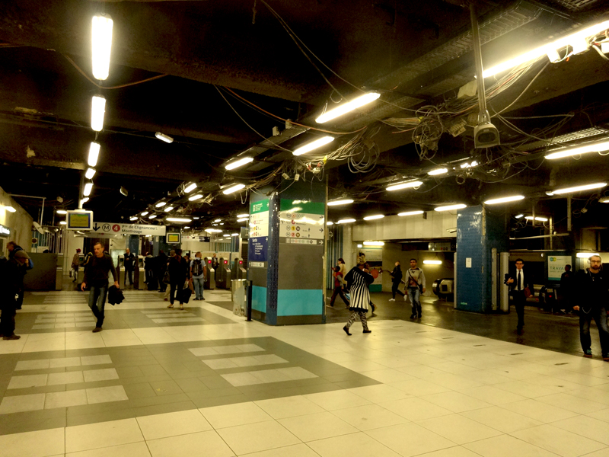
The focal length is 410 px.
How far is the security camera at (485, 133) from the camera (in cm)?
375.4
